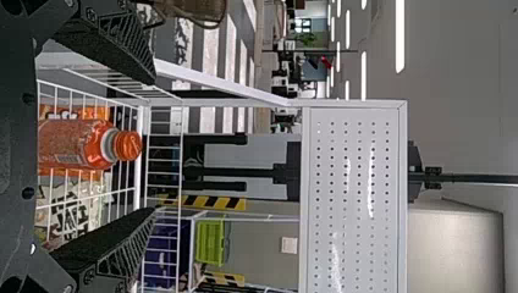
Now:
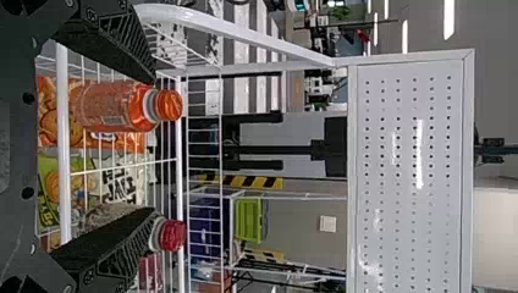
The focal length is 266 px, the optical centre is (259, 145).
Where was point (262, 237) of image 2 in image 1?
[223, 260]
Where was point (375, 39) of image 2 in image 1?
[338, 66]
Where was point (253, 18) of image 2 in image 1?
[223, 39]
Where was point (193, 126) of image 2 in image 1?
[156, 143]
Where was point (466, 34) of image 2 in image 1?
[415, 69]
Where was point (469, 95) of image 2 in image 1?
[403, 140]
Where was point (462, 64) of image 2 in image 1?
[397, 112]
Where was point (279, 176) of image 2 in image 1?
[242, 197]
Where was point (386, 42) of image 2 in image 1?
[347, 70]
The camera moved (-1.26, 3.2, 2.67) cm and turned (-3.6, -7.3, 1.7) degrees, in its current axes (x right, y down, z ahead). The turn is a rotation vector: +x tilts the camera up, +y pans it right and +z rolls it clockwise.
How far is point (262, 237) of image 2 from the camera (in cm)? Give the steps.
Same point in image 1: (223, 260)
Lens distortion: small
With the camera's turn undone = (223, 260) rotated by (3.6, 7.3, -1.7) degrees = (261, 240)
Shift in y = 240 - 237 = 3 px, too small to triangulate
Depth ≈ 198.1 cm
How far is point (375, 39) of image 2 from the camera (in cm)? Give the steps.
Same point in image 1: (338, 66)
Lens distortion: small
With the camera's turn undone = (338, 66) rotated by (3.6, 7.3, -1.7) degrees = (376, 40)
Shift in x = 376 - 375 = 1 px, too small to triangulate
Depth ≈ 706.9 cm
